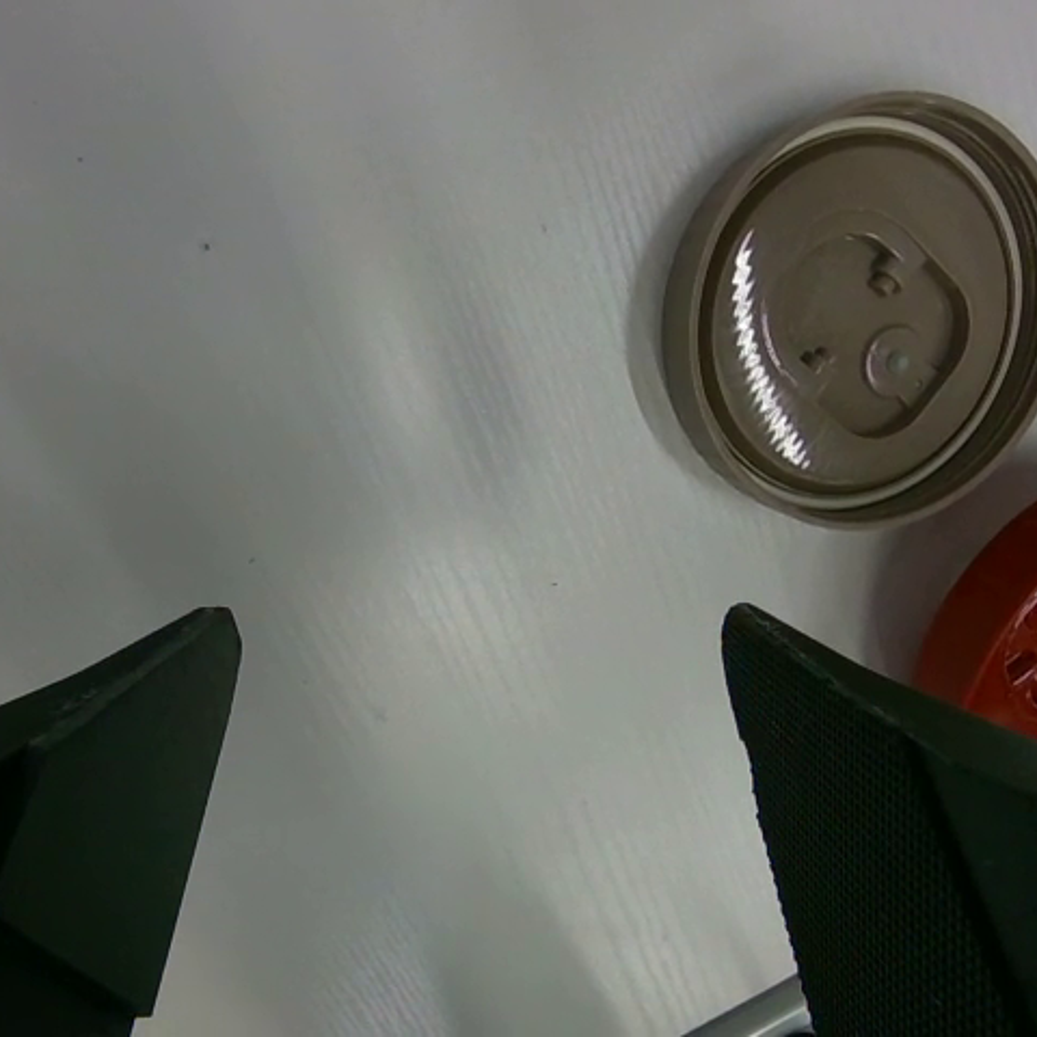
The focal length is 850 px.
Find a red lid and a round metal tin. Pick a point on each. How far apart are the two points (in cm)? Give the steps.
Red lid: pixel (1033, 647), depth ~ 25.6 cm
Round metal tin: pixel (867, 314), depth ~ 23.8 cm
Difference across the image ~ 11.5 cm
Depth difference = 25.6 - 23.8 = 1.8 cm
Distance = sqrt(difference across the image**2 + depth difference**2) = sqrt(11.5**2 + 1.8**2) = 11.6 cm
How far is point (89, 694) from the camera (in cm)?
10.2
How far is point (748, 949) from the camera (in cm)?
29.1
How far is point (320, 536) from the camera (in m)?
0.227
